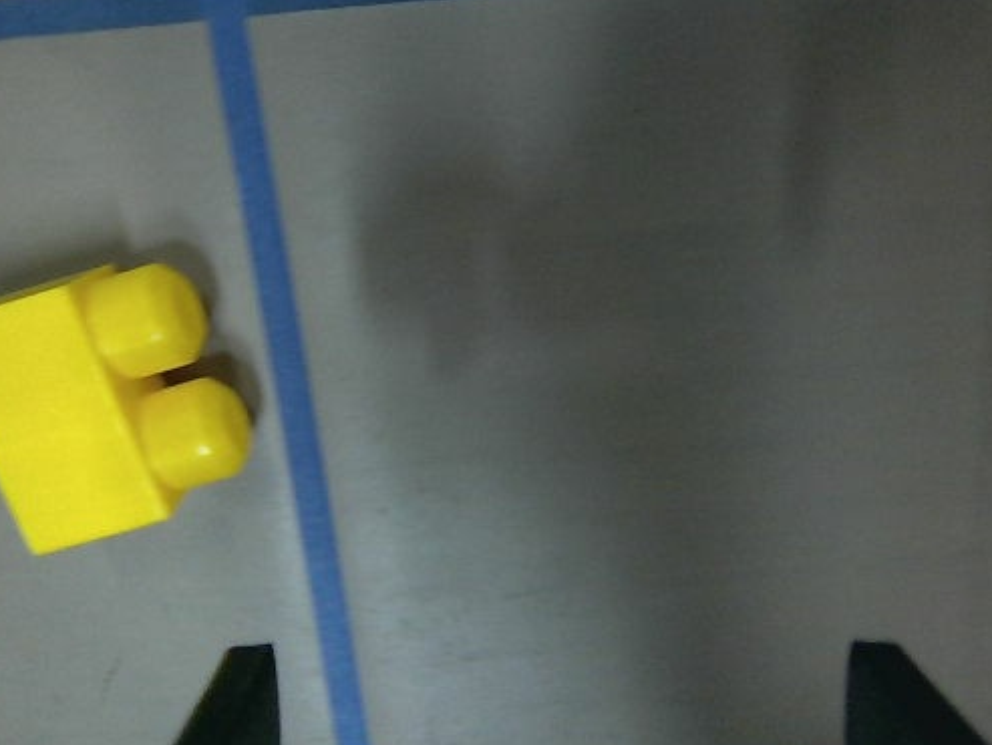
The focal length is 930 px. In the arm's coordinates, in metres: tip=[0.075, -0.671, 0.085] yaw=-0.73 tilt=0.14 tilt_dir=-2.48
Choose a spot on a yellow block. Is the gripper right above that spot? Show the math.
Yellow block: pixel (77, 405)
Spot straight below the gripper: (549, 453)
Gap right in the picture ≈ -0.108 m
Gap up in the picture ≈ 0.026 m
Picture right, in the arm's axes = (cos(yaw), sin(yaw)) = (cos(-0.73), sin(-0.73)) = (0.745, -0.667)
Picture up, in the arm's axes = (-sin(yaw), cos(yaw)) = (0.667, 0.745)
Move = gap right × picture right + gap up × picture up = -0.108 × (0.745, -0.667) + 0.026 × (0.667, 0.745) = (-0.063, 0.091) m
New position = tip + move = (0.075, -0.671) + (-0.063, 0.091) = (0.012, -0.580) m
Distance to move = √((-0.063)² + 0.091²) = 0.111 m
Lined up (within 0.02 m)? 0.111 ≥ 0.02, so no
